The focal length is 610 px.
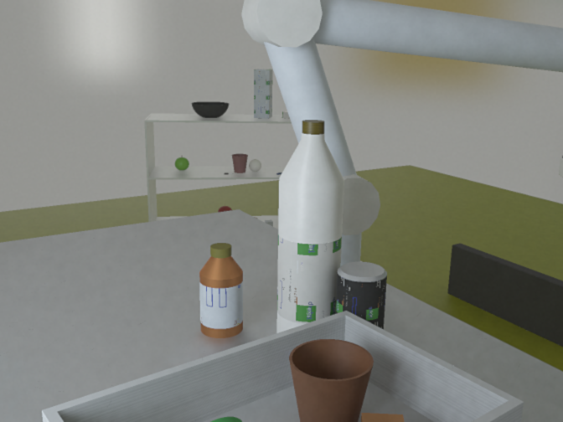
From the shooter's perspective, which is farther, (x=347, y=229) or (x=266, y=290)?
(x=266, y=290)

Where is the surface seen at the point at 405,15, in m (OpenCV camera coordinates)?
(0.190, -0.301, 0.933)

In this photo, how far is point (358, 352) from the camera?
2.251ft

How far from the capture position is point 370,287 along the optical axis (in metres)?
0.780

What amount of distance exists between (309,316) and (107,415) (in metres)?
0.312

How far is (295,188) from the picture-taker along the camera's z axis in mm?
790

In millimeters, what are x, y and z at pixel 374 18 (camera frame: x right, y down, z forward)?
(140, -292, 917)

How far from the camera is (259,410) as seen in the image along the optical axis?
0.700 meters

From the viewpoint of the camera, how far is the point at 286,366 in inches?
28.98

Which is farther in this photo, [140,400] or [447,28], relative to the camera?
[447,28]

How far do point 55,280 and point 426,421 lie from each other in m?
0.696

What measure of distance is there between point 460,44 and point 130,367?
69.2cm

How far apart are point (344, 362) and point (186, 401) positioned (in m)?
0.182

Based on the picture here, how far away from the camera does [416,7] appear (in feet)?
3.132

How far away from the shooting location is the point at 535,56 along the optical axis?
39.68 inches

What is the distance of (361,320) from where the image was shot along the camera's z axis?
0.765 metres

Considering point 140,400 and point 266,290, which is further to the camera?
point 266,290
